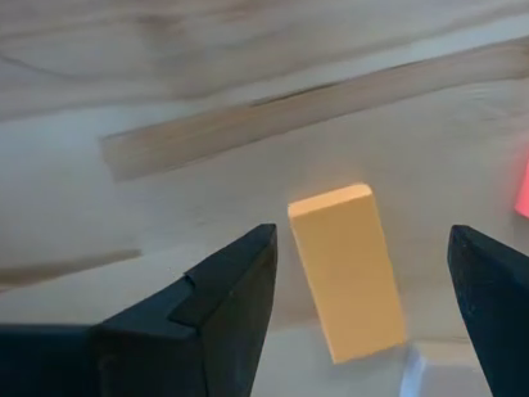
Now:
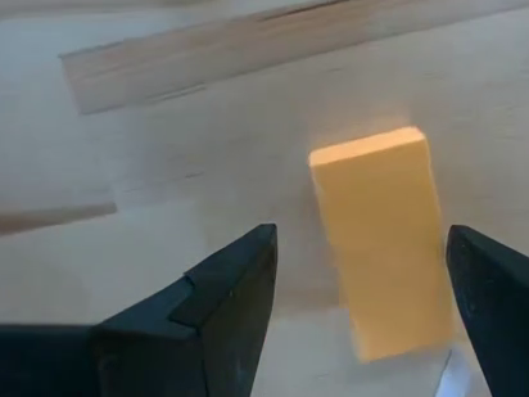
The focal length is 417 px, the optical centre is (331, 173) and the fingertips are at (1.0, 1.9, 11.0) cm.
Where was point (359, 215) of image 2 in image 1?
[327, 250]
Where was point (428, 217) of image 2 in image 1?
[378, 250]
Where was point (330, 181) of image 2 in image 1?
[304, 227]
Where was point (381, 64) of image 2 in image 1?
[340, 135]
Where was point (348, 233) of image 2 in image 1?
[320, 263]
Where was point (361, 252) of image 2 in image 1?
[330, 276]
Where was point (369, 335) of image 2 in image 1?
[339, 342]
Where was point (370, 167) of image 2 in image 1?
[333, 216]
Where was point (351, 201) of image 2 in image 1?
[320, 240]
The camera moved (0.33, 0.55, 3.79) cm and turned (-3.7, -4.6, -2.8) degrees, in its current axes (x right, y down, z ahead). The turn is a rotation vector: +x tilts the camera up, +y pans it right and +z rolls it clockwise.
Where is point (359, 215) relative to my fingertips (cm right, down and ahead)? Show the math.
In image 1: (327, 250)
Lens distortion: small
With the camera's turn undone = (327, 250) rotated by (3.7, 4.6, 2.8) degrees = (357, 223)
Shift in y = 223 - 215 = 8 px, too small to triangulate
Estimated depth ~ 11.0 cm
Right of the camera = (x - centre x) * depth / focal length = (359 - 331) * 11.0 / 417 = 0.7 cm
Down from the camera = (y - centre y) * depth / focal length = (215 - 173) * 11.0 / 417 = 1.1 cm
From the fingertips = (right, down, depth) - fingertips = (0.7, 1.1, 11.0) - (1.0, 1.9, 11.0) = (-0.3, -0.8, 0.0) cm
Between the fingers? yes
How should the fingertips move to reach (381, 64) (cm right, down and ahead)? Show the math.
In image 1: (340, 135)
Lens distortion: small
With the camera's turn undone = (340, 135) rotated by (3.7, 4.6, 2.8) degrees = (376, 109)
Shift in y = 109 - 64 = 45 px
Pixels from centre = 109 - 173 = -64 px
Depth = (focal length * move down - pixels from centre * move ahead) / shift = (417 * 0.55 - (-64) * 3.79) / 45 = (229.35 - (-242.56)) / 45 = 471.91 / 45 = 10.5 cm
Right of the camera = (x - centre x) * depth / focal length = (381 - 331) * 10.5 / 417 = 1.3 cm
Down from the camera = (y - centre y) * depth / focal length = (64 - 173) * 10.5 / 417 = -2.7 cm
From the fingertips = (right, down, depth) - fingertips = (1.3, -2.7, 10.5) - (1.0, 1.9, 11.0) = (0.3, -4.6, -0.5) cm
Between the fingers? no
